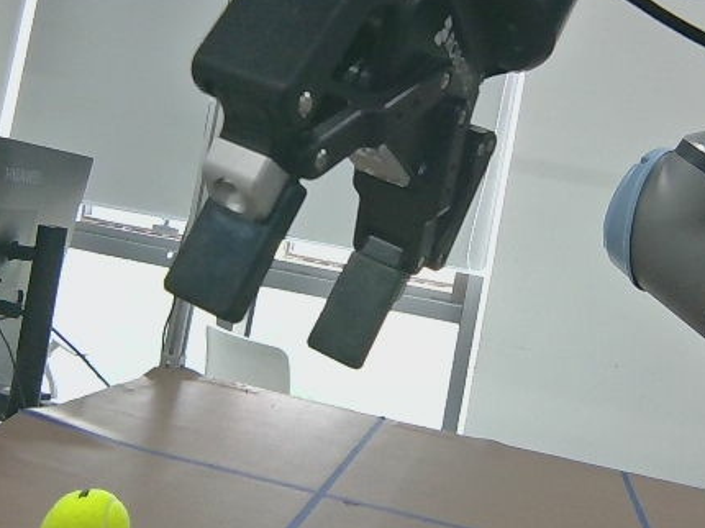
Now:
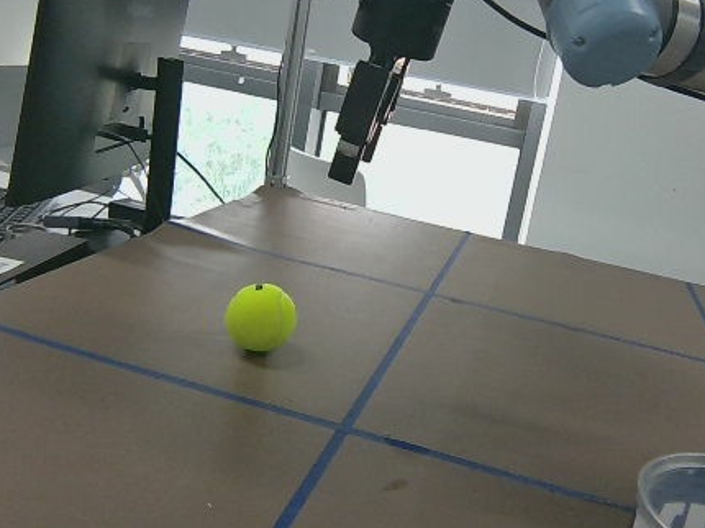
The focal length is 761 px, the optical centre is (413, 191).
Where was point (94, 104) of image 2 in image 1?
out of view
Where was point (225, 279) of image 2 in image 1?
[72, 482]
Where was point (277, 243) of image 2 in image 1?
[154, 435]
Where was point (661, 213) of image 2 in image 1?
[605, 392]
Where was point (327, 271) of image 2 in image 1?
[202, 468]
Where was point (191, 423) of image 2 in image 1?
out of view
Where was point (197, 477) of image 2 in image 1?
out of view
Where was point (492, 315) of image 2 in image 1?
[391, 520]
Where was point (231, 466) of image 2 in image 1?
out of view
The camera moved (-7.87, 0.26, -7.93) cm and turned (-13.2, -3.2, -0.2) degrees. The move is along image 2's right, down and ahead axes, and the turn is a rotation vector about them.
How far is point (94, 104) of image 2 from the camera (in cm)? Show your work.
Match in image 1: out of view, so can't triangulate
Estimated depth ≈ 109.0 cm
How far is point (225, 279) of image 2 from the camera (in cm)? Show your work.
Match in image 1: (72, 482)
Lens distortion: small
With the camera's turn undone = (72, 482) rotated by (13.2, 3.2, 0.2) degrees = (139, 289)
Parallax in x = 139 - 225 = -86 px
Pixels from centre = 139 - 413 = -274 px
Depth = (focal length * move right - pixels from centre * move ahead) / parallax = (761 * (-7.87) - (-274) * (-7.93)) / (-86) = (-5989.07 - 2172.82) / (-86) = -8161.89 / (-86) = 94.9 cm
